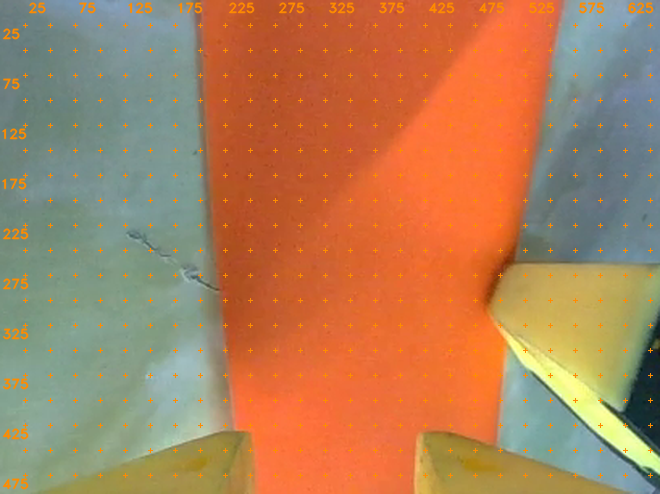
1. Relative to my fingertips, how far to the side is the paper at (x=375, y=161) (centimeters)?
0.7 centimetres to the right
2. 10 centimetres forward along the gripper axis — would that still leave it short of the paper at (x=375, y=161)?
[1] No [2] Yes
1
